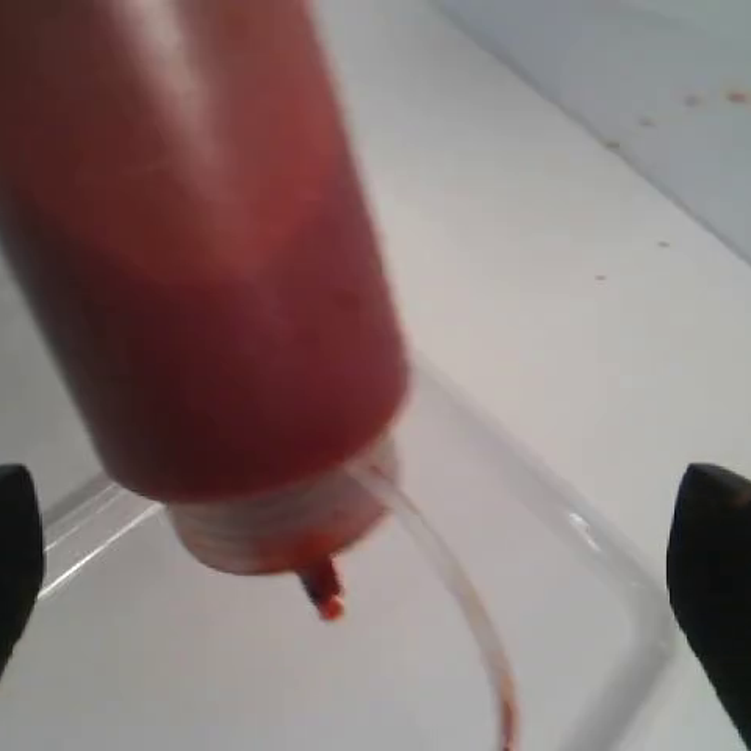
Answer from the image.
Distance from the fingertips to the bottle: 7 centimeters.
